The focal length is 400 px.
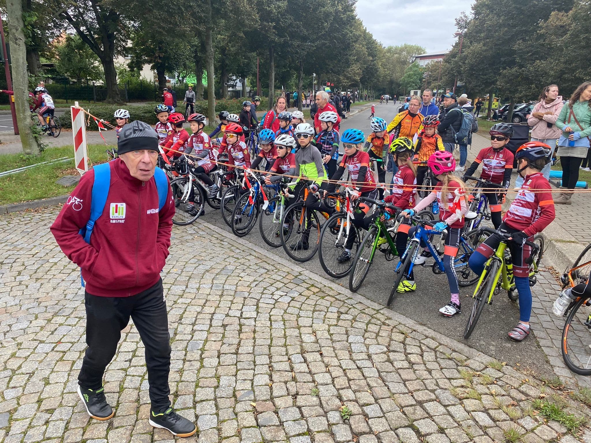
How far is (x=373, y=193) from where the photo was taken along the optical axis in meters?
6.68

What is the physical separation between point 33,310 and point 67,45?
42192 millimetres

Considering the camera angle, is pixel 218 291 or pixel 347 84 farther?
pixel 347 84

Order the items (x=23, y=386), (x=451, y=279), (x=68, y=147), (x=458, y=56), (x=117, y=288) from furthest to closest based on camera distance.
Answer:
1. (x=458, y=56)
2. (x=68, y=147)
3. (x=451, y=279)
4. (x=23, y=386)
5. (x=117, y=288)

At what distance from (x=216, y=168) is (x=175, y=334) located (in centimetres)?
483

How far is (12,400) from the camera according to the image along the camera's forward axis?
3.15 meters

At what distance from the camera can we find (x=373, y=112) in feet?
90.9

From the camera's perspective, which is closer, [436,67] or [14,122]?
[14,122]

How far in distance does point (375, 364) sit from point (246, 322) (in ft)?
4.73

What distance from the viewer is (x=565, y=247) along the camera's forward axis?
20.3 ft

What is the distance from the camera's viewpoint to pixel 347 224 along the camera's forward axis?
18.6 ft

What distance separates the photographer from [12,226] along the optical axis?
7.07m

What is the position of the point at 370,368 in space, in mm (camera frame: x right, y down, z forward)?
(691, 1354, 3693)

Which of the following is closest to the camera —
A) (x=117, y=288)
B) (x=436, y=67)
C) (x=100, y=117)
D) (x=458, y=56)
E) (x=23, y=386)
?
(x=117, y=288)

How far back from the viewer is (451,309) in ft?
15.4

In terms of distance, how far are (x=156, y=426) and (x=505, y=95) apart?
3175 centimetres

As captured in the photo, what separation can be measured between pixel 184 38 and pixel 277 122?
34.9ft

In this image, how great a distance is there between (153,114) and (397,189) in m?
18.7

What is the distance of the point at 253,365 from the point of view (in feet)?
12.1

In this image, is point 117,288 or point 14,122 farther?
point 14,122

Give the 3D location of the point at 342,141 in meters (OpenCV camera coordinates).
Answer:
(0.72, -1.22, 6.11)

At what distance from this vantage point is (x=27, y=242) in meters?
6.34

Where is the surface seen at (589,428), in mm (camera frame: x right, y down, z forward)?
(2254, 1586, 3082)
